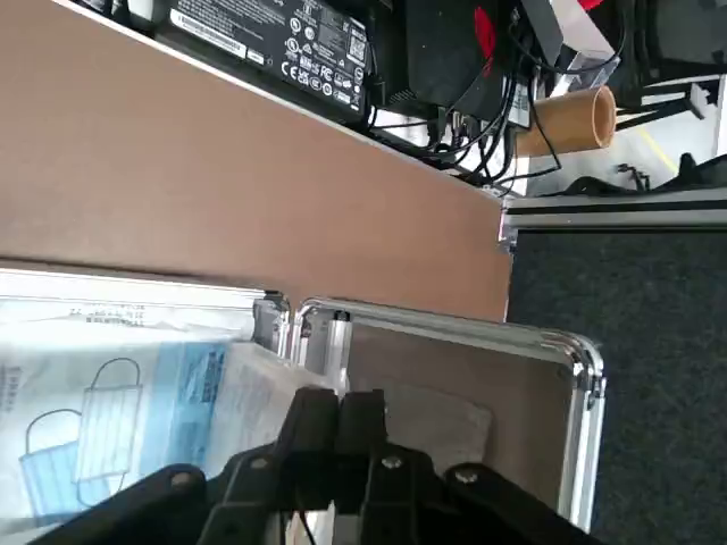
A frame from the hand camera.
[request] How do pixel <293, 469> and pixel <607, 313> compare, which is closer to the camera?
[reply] Pixel <293, 469>.
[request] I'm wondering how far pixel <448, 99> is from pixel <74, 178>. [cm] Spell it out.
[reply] Thirty-seven centimetres.
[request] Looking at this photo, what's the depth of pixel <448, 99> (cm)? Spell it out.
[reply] Forty-eight centimetres.
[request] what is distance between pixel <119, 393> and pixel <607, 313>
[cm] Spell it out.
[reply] Sixty-two centimetres.
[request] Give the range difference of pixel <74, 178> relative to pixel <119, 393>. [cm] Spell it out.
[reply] Seven centimetres.
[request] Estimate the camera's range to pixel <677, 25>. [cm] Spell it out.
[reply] One hundred sixty-five centimetres.
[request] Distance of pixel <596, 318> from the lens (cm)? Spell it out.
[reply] Sixty-three centimetres.
